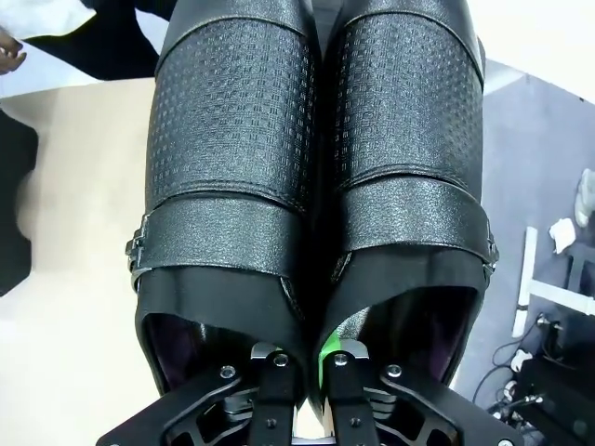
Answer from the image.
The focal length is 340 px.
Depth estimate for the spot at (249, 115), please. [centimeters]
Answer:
11.0 cm
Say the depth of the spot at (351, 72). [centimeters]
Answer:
11.7 cm
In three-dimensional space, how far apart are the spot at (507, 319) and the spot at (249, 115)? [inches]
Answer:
60.0 in
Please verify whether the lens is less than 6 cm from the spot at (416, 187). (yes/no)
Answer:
no
